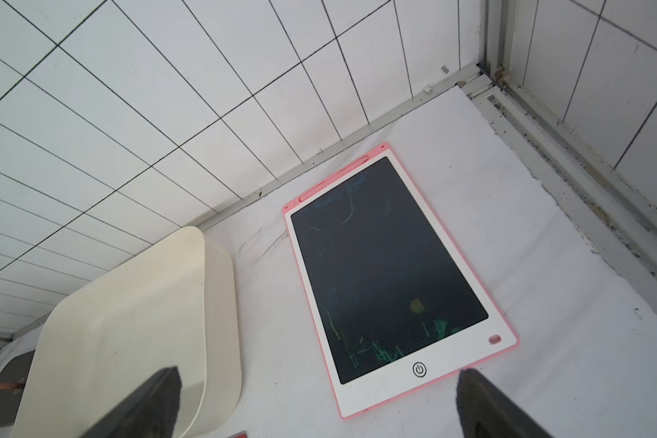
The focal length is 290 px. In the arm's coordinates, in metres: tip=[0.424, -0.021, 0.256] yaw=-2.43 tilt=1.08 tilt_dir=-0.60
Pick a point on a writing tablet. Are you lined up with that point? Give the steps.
Writing tablet: pixel (409, 321)
Spot straight below the gripper: (422, 404)
Gap right in the picture ≈ 0.000 m
Gap up in the picture ≈ 0.072 m
Picture right, in the arm's axes = (cos(yaw), sin(yaw)) = (cos(-2.43), sin(-2.43)) = (-0.757, -0.653)
Picture up, in the arm's axes = (-sin(yaw), cos(yaw)) = (0.653, -0.757)
Move = gap right × picture right + gap up × picture up = 0.000 × (-0.757, -0.653) + 0.072 × (0.653, -0.757) = (0.047, -0.055) m
Target = tip + move = (0.424, -0.021) + (0.047, -0.055) = (0.471, -0.076) m
Distance to move = √(0.047² + (-0.055)²) = 0.072 m
Lined up (within 0.02 m)? 0.072 ≥ 0.02, so no
